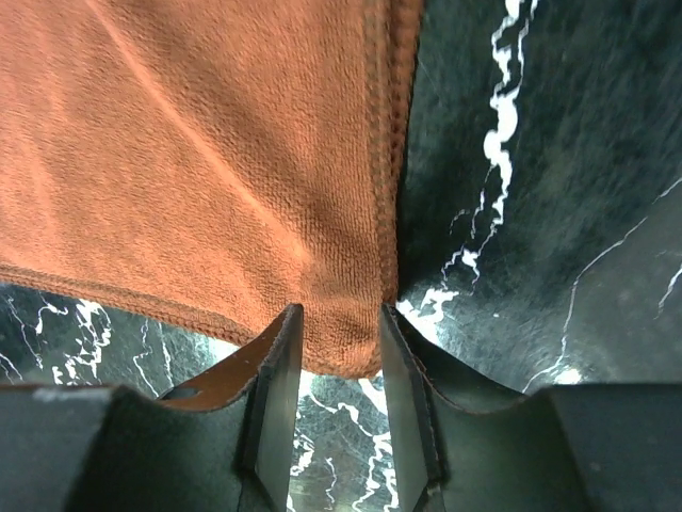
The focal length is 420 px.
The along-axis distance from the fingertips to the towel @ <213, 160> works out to 1.4 inches.
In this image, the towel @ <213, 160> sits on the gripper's left.
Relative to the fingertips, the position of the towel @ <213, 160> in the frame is higher.
